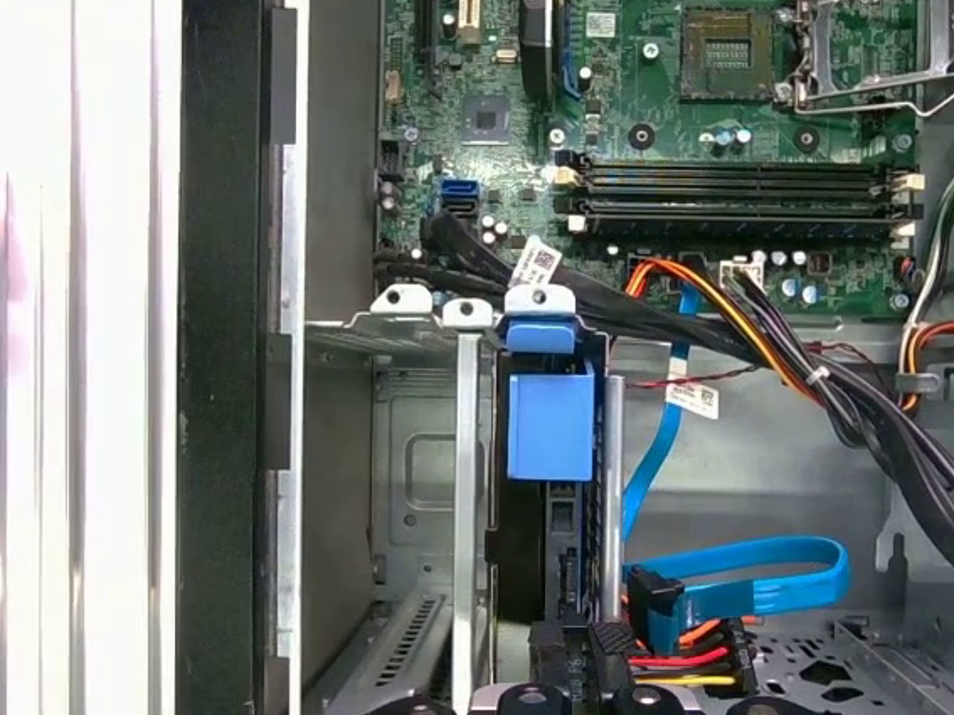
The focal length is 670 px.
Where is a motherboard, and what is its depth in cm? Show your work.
Pixel: (611, 121)
Edge pixels: (381, 133), (915, 154)
Apparent size = sqrt((915 - 381)^2 + (154 - 133)^2) = 534 px
True size ≈ 24.6 cm
Depth = focal length * true size / apparent size = 670 * 24.6 / 534 = 30.9 cm
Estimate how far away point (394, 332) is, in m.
0.203
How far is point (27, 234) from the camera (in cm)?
33.2
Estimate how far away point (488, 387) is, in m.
0.171
